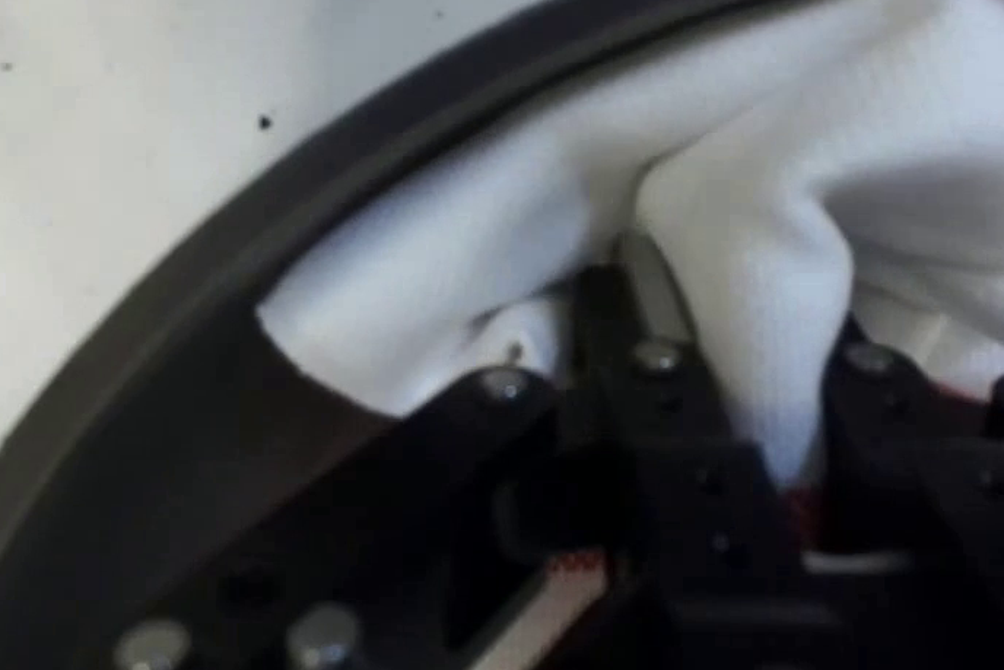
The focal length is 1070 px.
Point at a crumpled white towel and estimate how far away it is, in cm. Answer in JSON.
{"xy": [962, 117], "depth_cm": 13.0}
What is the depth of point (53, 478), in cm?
13.9
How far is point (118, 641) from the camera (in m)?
0.08
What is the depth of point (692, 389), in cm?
12.2
